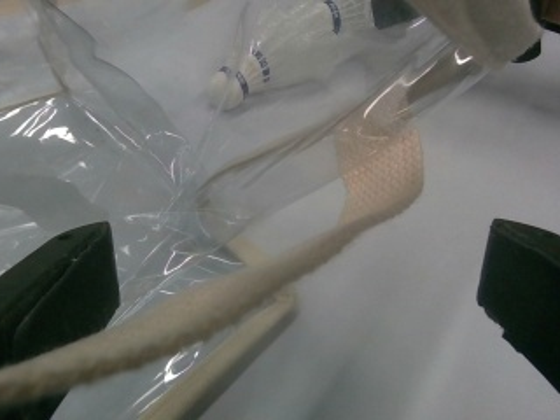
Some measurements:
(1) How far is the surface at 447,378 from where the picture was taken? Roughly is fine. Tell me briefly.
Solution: 166 millimeters from the camera.
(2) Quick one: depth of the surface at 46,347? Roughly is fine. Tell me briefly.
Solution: I'd say 62 millimeters.
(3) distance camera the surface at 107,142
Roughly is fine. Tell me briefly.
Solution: About 240 millimeters from the camera.
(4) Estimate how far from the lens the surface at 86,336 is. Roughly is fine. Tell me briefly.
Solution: It's about 76 millimeters away.
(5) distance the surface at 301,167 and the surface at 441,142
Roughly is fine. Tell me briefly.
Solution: 116 millimeters
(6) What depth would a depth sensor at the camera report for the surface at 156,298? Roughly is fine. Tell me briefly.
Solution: I'd estimate 167 millimeters.
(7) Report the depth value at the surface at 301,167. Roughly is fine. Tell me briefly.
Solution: Maybe 250 millimeters.
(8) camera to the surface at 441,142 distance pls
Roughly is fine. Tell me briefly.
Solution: Roughly 290 millimeters.
